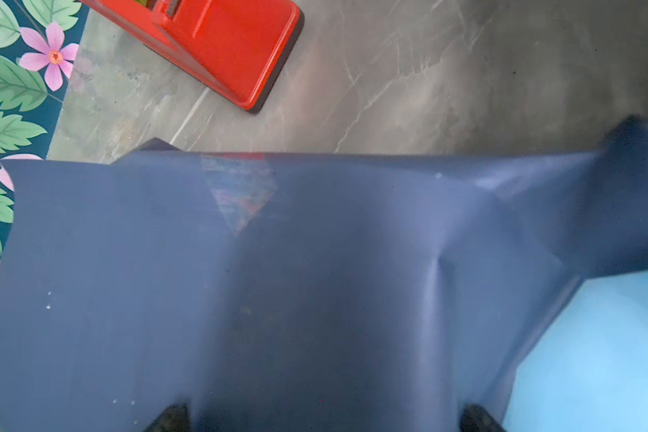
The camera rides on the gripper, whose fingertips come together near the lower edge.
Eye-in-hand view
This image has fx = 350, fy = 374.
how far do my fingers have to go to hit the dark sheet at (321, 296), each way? 1 mm left / 41 mm up / 0 mm forward.
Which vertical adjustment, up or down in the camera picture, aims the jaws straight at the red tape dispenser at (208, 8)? Up.
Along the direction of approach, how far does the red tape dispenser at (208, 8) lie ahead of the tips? About 128 mm.
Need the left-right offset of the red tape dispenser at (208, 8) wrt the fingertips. 53 mm left.
